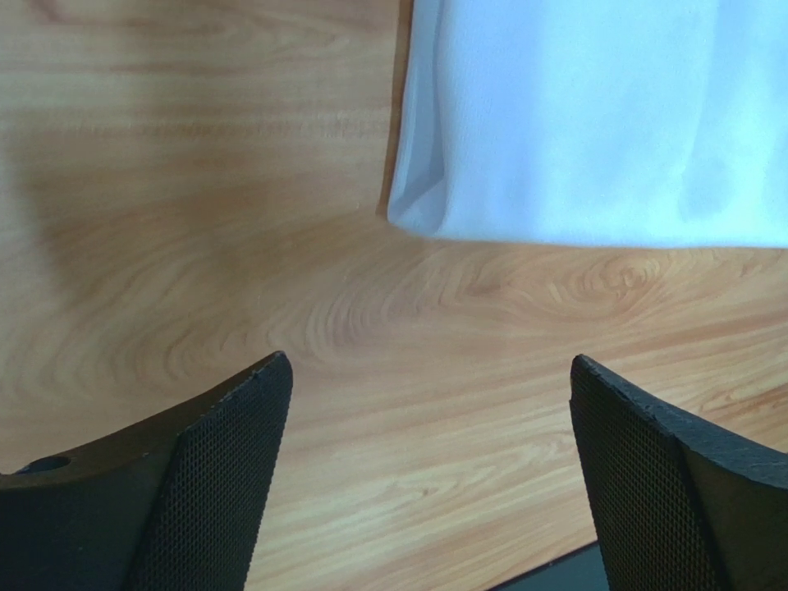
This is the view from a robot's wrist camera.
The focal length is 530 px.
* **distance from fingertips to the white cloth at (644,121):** 11.0cm
